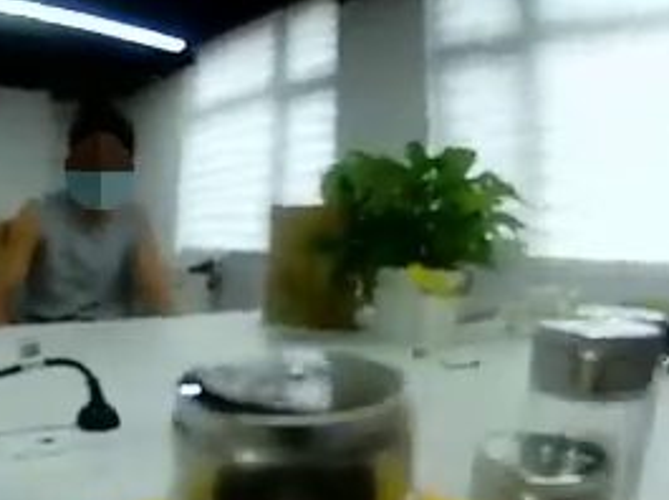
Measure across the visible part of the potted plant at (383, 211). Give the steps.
Real size ≈ 31.7 cm
Edges: (328, 171), (465, 270)
Size in the image = √((465 - 328)² + (270 - 171)²) = 169 px
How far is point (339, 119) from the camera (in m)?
3.168
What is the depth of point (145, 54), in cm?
480.1
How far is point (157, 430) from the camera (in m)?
0.405
